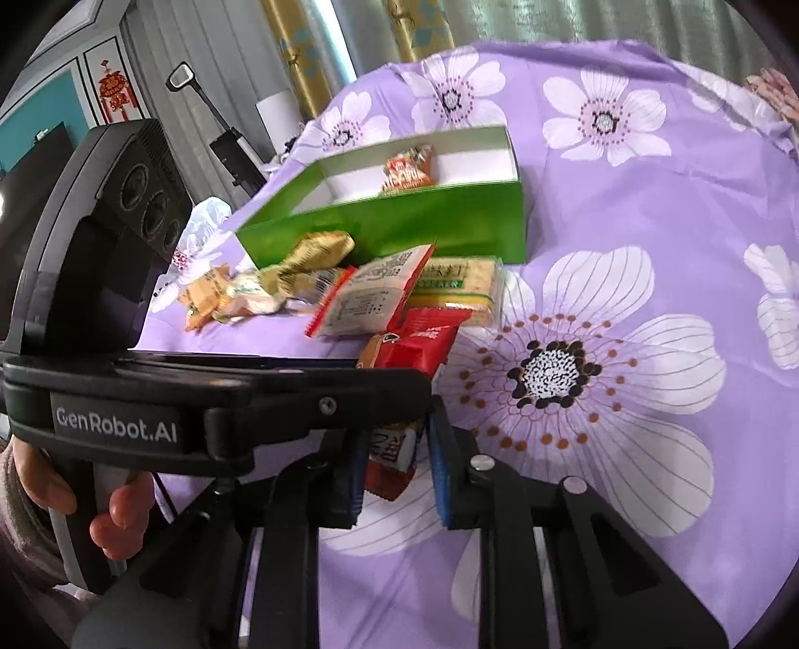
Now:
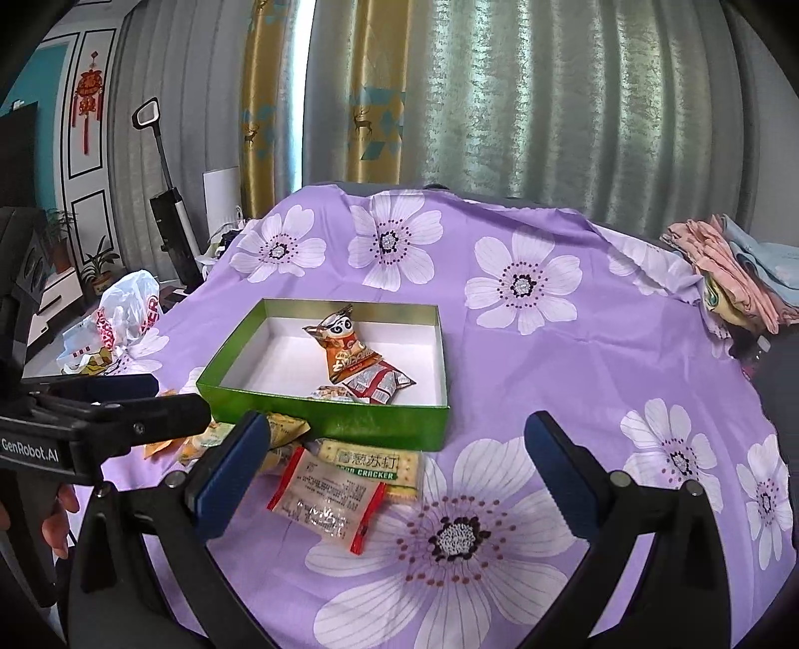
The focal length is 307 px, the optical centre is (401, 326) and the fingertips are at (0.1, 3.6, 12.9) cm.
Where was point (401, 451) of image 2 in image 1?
[471, 259]
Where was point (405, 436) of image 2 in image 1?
[477, 243]
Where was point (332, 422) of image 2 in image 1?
[381, 231]
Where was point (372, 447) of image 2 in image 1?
[435, 259]
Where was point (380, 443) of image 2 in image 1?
[444, 252]
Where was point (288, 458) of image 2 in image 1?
[328, 282]
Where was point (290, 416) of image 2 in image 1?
[329, 232]
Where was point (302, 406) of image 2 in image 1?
[343, 212]
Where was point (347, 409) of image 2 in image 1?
[397, 206]
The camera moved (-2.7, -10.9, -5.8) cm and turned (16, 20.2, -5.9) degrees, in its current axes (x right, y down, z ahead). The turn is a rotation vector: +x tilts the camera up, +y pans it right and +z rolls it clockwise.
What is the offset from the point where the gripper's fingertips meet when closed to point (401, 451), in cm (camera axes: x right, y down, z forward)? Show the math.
Same point in image 1: (471, 259)
Lens distortion: too large to triangulate
Depth by eye ≈ 28.8 cm
Right of the camera ≈ 0.0 cm
Down from the camera ≈ 12.5 cm
Offset = (right, down, depth) - fingertips = (0.0, 12.5, 28.8) - (0.1, 3.6, 12.9) = (-0.1, 8.9, 15.9) cm
Is that point where the fingertips would close? no
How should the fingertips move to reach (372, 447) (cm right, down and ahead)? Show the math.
Same point in image 1: (435, 259)
Lens distortion: too large to triangulate
Depth by eye ≈ 29.1 cm
Right of the camera ≈ -2.9 cm
Down from the camera ≈ 12.2 cm
Offset = (right, down, depth) - fingertips = (-2.9, 12.2, 29.1) - (0.1, 3.6, 12.9) = (-3.0, 8.6, 16.2) cm
Is that point where the fingertips would close? no
